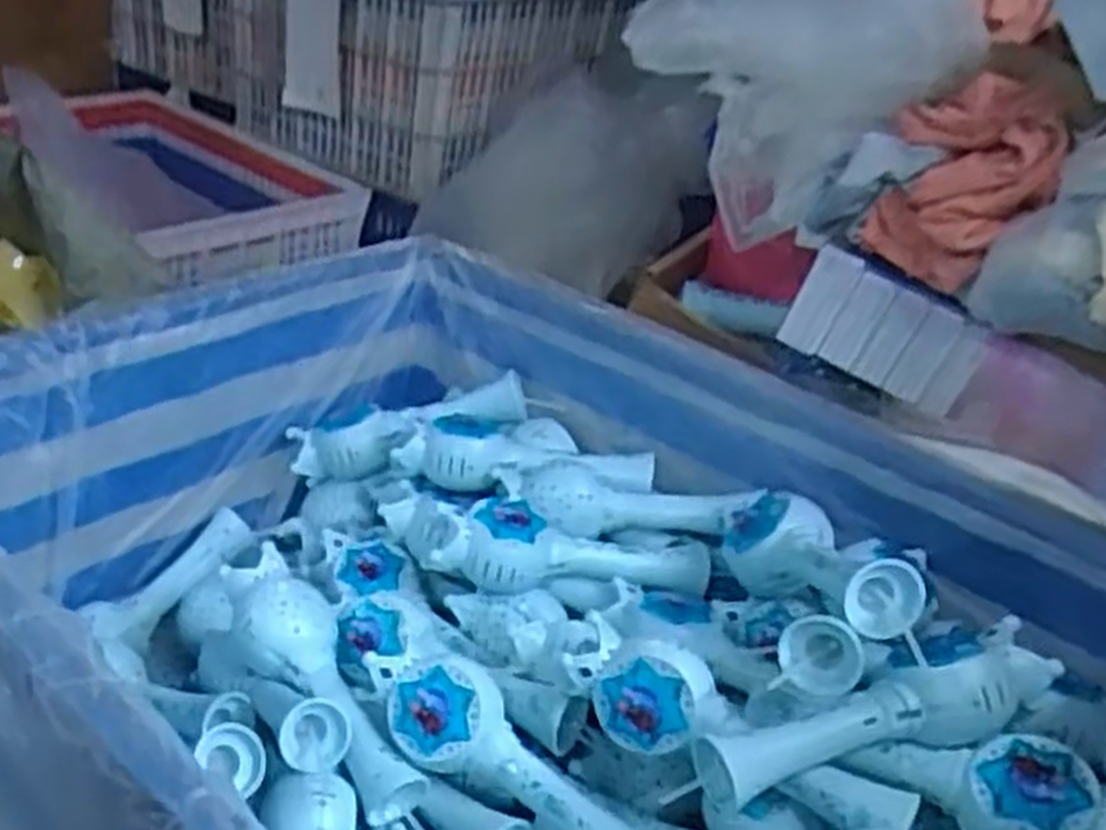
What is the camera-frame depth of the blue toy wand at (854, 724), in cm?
67.9
